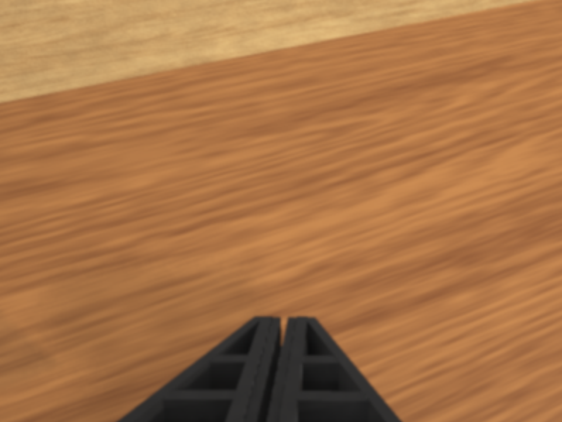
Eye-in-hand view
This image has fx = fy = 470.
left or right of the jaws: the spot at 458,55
right
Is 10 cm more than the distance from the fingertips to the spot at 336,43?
no
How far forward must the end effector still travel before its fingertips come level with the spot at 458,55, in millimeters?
159 mm
